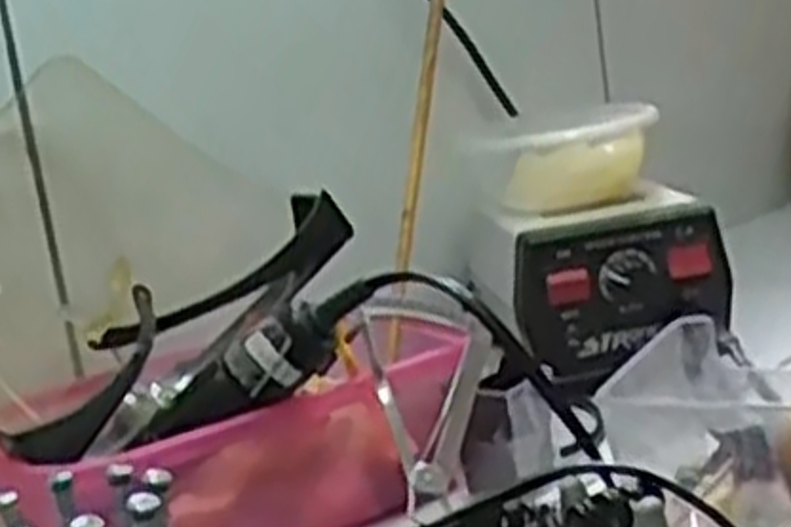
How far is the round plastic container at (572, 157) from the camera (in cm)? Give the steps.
Edge pixels: (461, 144), (658, 118)
True size ≈ 10.5 cm
Size in the image = sqrt((658 - 461)^2 + (144 - 118)^2) = 199 px
Focal length ≈ 1350 px
Depth = focal length * true size / size in the image = 1350 * 10.5 / 199 = 71.2 cm
